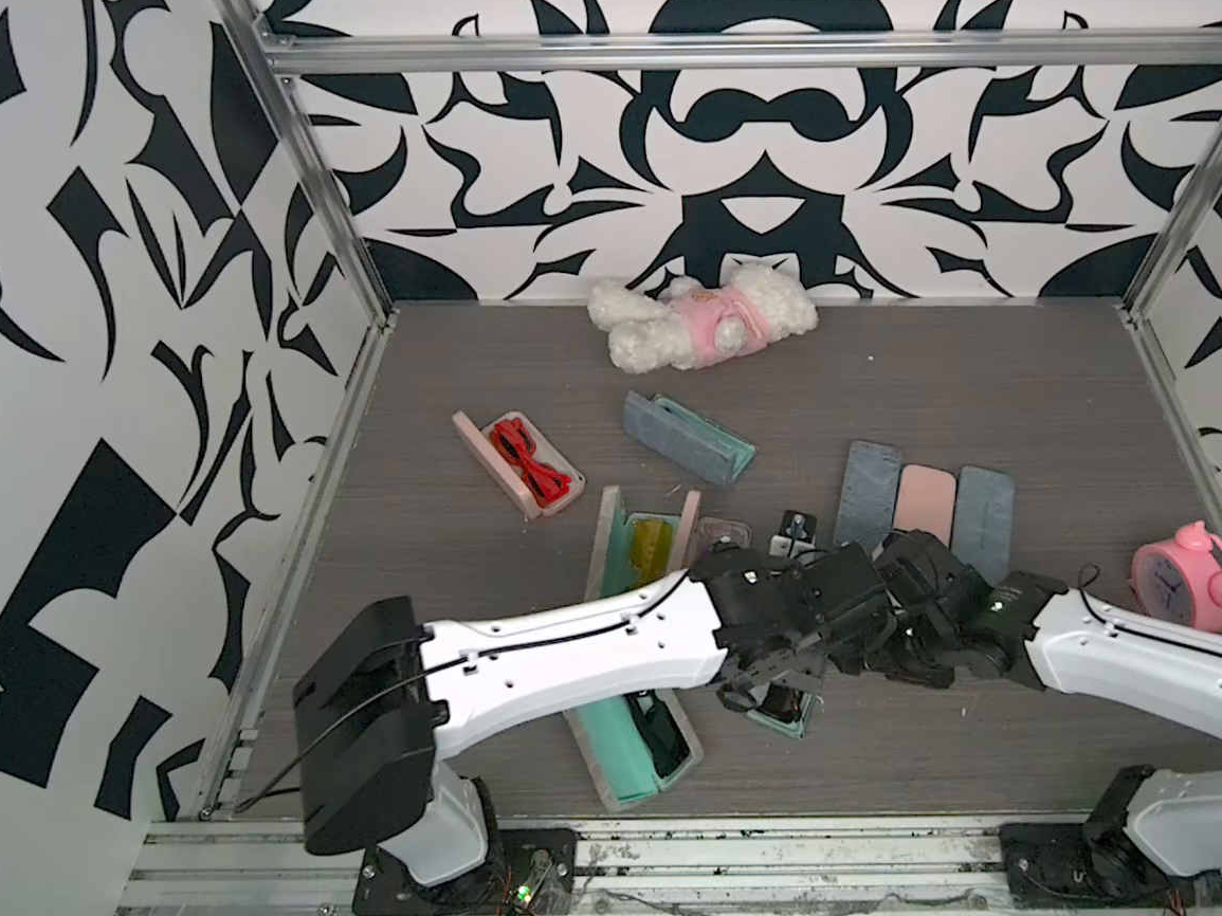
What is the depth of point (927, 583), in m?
0.670
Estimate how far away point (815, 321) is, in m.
1.120
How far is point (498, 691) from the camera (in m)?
0.438
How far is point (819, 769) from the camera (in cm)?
81.2
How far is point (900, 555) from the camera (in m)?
0.675
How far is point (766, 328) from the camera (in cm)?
111.0
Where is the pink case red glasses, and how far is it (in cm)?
(541, 480), 100.7 cm
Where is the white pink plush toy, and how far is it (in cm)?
(691, 322), 107.9 cm
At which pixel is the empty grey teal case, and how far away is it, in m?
(671, 427), 0.991 m
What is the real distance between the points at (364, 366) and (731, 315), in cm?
57.5
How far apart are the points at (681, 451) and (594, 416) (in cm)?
15.0
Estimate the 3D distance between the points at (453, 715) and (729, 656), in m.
0.170
